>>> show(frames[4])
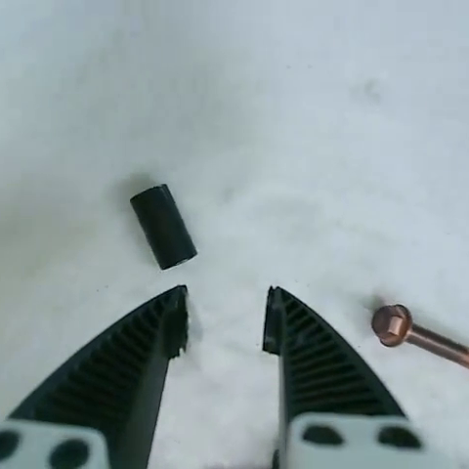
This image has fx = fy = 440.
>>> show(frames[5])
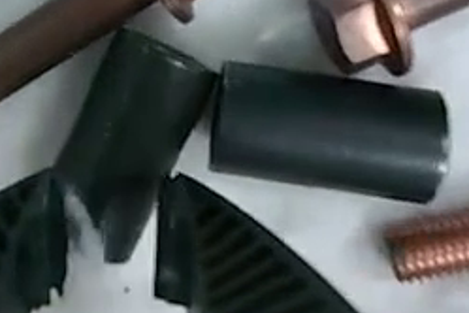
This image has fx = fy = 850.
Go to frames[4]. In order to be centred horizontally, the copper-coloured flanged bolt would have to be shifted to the left.
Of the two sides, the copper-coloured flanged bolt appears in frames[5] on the left.
